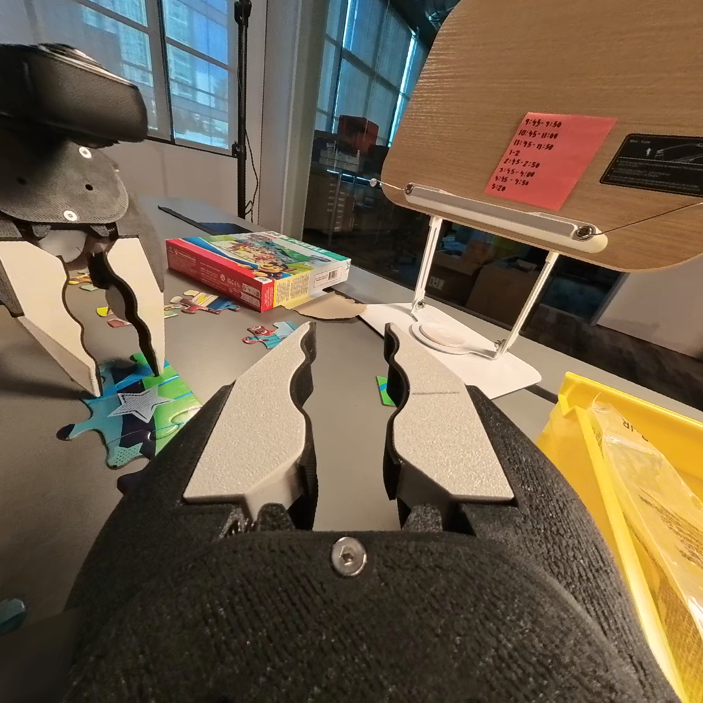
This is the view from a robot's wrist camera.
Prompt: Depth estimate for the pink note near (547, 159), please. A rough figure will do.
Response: 28 centimeters.

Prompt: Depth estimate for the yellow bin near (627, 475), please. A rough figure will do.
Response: 10 centimeters.

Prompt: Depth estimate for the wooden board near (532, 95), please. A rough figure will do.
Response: 29 centimeters.

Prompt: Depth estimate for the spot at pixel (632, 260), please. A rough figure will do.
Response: 24 centimeters.

